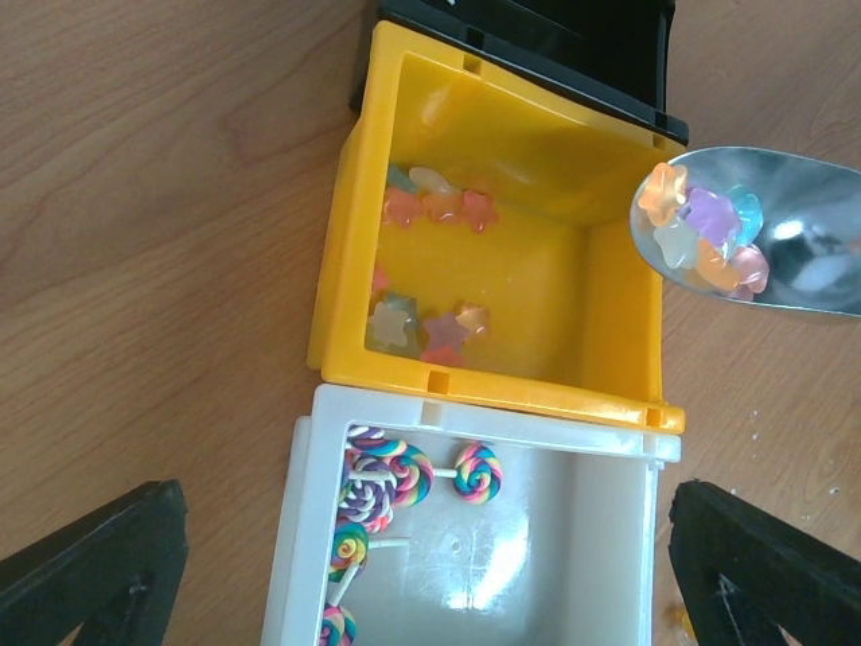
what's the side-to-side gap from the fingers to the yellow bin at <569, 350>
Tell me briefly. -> About 74mm right.
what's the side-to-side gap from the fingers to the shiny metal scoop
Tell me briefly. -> About 141mm right.
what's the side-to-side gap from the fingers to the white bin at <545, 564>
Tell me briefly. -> About 57mm right.
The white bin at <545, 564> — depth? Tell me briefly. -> 257mm.
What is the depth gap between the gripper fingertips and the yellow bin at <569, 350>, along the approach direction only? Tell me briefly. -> About 176mm.
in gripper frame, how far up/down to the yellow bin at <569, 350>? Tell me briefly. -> It's 58mm down.
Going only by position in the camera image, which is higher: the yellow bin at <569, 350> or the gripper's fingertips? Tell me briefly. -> In the camera image, the yellow bin at <569, 350> appears higher than the gripper's fingertips.
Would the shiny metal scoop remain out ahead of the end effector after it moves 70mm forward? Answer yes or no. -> Yes.
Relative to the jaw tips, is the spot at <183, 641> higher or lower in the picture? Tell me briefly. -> The spot at <183, 641> is lower in the picture.
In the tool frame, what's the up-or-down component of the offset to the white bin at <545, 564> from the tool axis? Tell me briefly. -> 143mm down.
